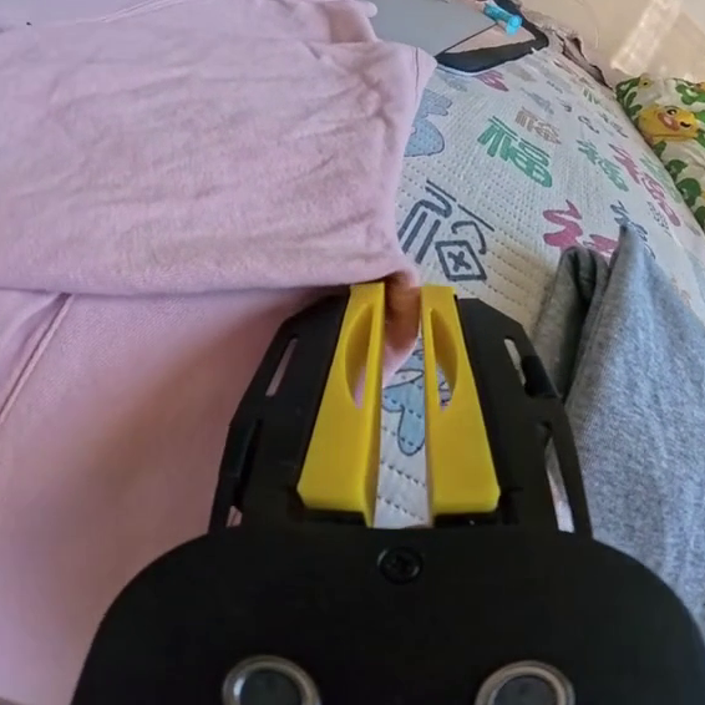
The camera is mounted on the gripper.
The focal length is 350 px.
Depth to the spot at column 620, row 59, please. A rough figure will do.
Approximately 101 centimetres
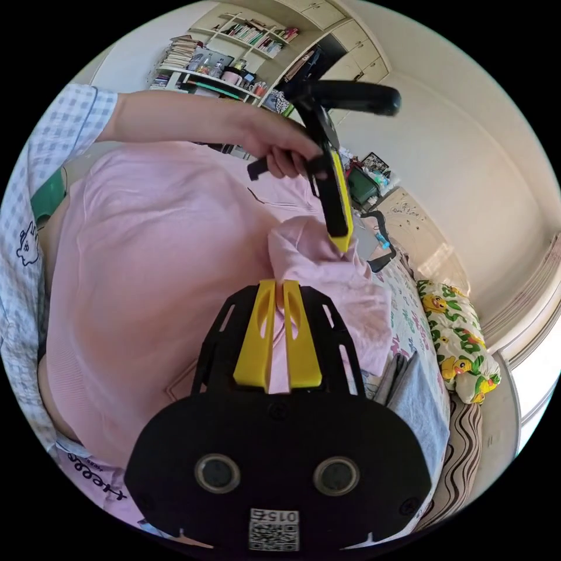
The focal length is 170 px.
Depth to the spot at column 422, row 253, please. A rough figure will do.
Approximately 154 centimetres
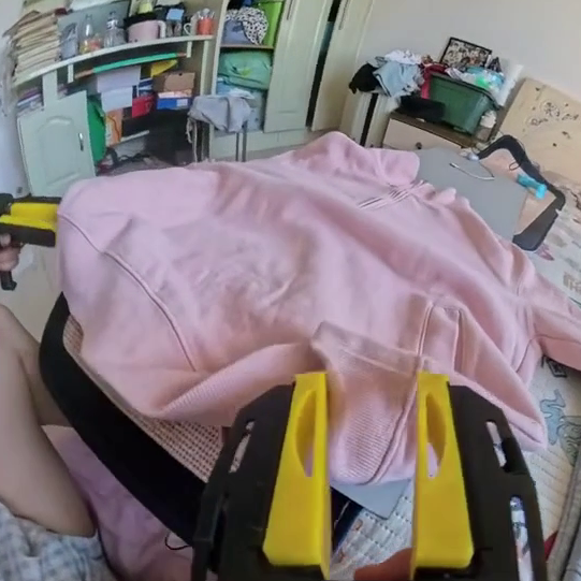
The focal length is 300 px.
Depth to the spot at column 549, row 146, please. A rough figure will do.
Approximately 146 centimetres
